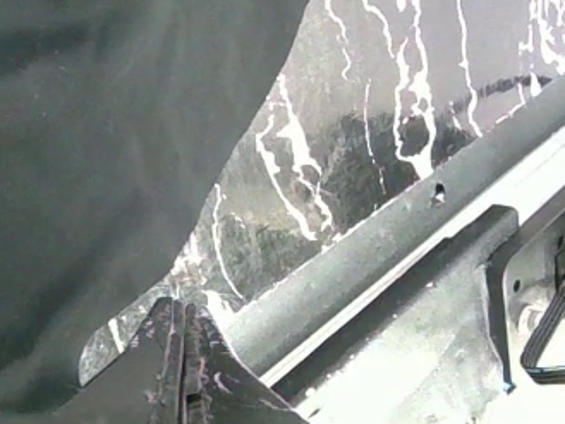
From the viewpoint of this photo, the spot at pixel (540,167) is 347 mm away.
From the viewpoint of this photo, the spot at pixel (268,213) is 207 mm away.
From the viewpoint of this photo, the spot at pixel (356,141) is 230 mm away.
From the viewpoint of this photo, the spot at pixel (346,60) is 221 mm away.
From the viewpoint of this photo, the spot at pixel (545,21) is 307 mm away.
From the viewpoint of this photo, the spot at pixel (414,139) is 253 mm away.
